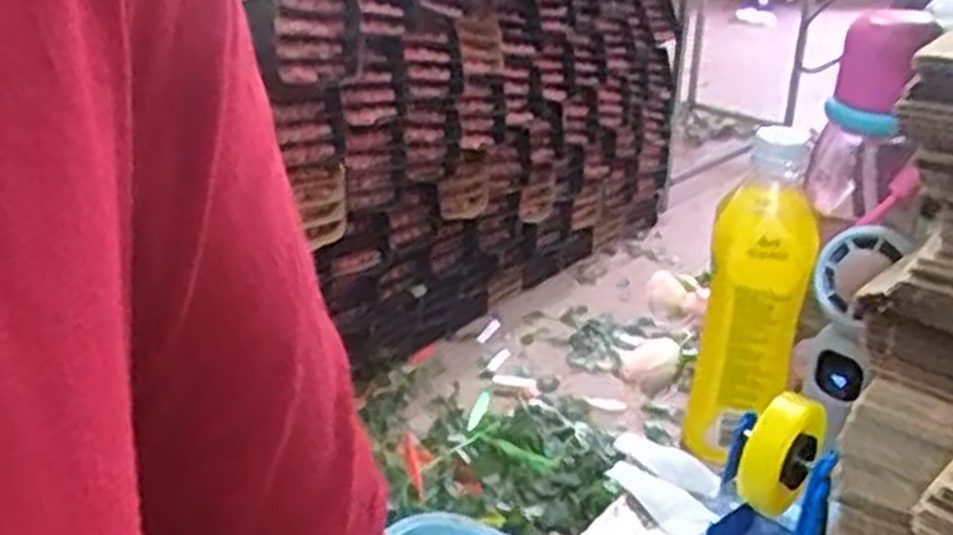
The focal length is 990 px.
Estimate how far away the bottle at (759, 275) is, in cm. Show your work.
Edges: (770, 126), (718, 464)
Real span ≈ 21.7 cm
Apparent span = √((770 − 718)² + (464 − 126)²) = 342 px
Distance from the camera = focal length × real span ÷ apparent span = 990 × 21.7 ÷ 342 = 62.8 cm
